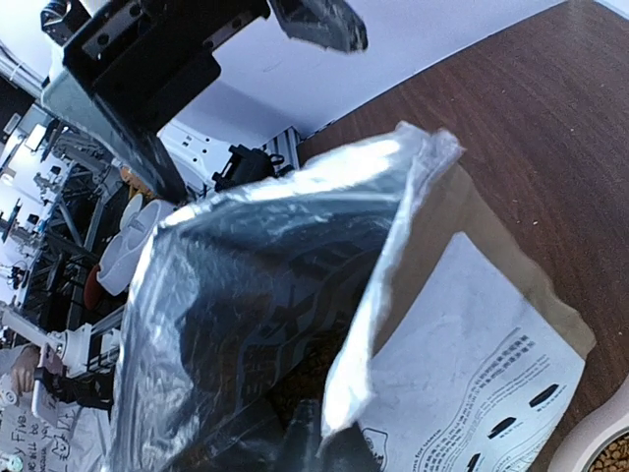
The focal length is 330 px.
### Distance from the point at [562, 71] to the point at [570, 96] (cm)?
Roughly 6.2 centimetres.

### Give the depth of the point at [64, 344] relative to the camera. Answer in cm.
Its depth is about 72.9 centimetres.

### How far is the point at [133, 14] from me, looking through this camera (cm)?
11.1 centimetres or so.

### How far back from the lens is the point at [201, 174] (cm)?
Depth: 43.8 centimetres.

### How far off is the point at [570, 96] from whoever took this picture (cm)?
Depth: 36.2 centimetres.

